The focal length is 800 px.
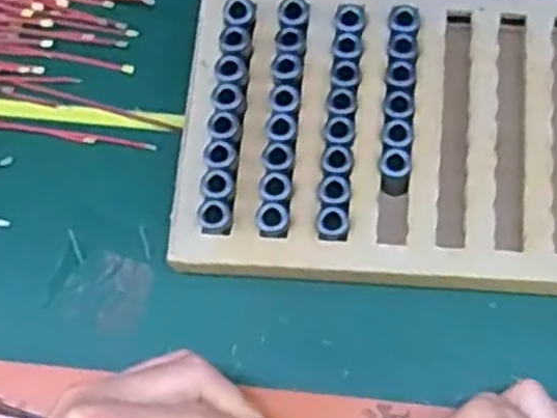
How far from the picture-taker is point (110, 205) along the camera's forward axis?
47.3cm

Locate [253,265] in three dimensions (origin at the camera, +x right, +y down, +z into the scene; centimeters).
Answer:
(-1.3, 3.0, 43.0)

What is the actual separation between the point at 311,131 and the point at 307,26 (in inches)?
2.48

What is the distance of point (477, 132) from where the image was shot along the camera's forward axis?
0.433 meters

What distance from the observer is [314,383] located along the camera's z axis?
0.424 metres

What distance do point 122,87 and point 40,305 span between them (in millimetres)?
137

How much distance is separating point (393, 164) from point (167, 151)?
134 mm

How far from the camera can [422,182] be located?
1.396ft

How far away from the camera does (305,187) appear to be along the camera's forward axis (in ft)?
1.424

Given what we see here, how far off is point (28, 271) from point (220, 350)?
0.382 feet

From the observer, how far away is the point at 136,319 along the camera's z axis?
0.446 meters

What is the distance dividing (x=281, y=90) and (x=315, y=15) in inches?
1.99

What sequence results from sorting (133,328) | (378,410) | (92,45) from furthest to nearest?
(92,45) → (133,328) → (378,410)

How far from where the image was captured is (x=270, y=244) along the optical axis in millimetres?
430

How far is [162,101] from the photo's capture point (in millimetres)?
491

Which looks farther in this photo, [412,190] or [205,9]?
[205,9]

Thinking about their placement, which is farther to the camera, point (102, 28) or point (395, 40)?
point (102, 28)

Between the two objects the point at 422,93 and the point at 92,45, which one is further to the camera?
the point at 92,45

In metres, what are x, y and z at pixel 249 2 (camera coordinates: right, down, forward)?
(-0.015, -0.116, 0.472)

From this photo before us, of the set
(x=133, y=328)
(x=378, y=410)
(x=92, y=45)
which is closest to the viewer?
(x=378, y=410)

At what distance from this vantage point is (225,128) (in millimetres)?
448

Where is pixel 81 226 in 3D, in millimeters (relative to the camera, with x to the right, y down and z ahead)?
(-109, 11, 470)
